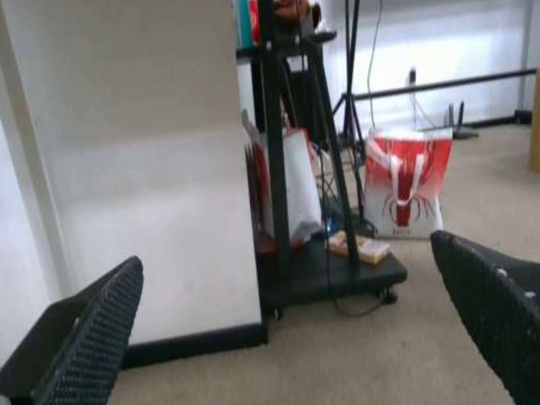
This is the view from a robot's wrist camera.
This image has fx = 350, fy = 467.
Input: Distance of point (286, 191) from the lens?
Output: Maybe 0.966 metres.
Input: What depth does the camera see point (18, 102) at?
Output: Around 0.651 metres.
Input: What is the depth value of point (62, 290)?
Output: The camera is 0.738 metres from point (62, 290).
